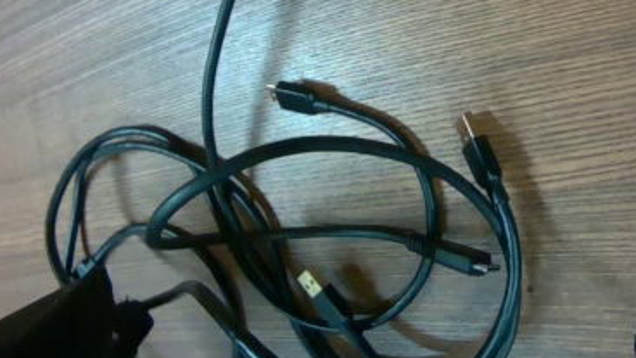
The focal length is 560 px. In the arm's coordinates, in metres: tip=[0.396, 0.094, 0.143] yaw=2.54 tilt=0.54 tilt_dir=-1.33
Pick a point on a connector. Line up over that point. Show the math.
Connector: pixel (294, 95)
Going straight down, the gripper lands at: (534, 162)
Offset right in the picture ≈ -0.114 m
Offset up in the picture ≈ 0.025 m
Picture right, in the arm's axes = (cos(yaw), sin(yaw)) = (cos(2.54), sin(2.54)) = (-0.824, 0.566)
Picture up, in the arm's axes = (-sin(yaw), cos(yaw)) = (-0.566, -0.824)
Move = offset right * picture right + offset up * picture up = -0.114 * (-0.824, 0.566) + 0.025 * (-0.566, -0.824) = (0.080, -0.085) m
New position = tip + move = (0.396, 0.094) + (0.080, -0.085) = (0.476, 0.009) m
Length of the move = sqrt(0.080^2 + (-0.085)^2) = 0.117 m
Lined up before moving (within 0.02 m)? 0.117 >= 0.02, so no
